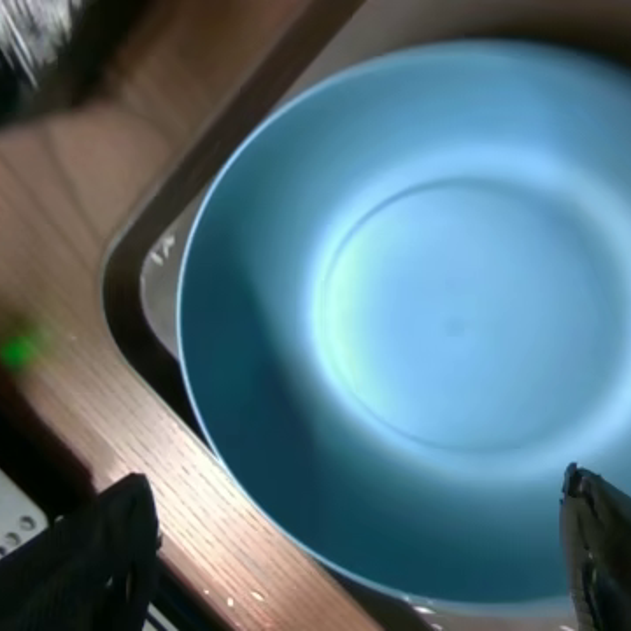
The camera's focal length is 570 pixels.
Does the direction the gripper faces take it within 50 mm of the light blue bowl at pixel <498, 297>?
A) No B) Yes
A
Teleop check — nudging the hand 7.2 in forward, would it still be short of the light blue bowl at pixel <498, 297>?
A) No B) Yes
A
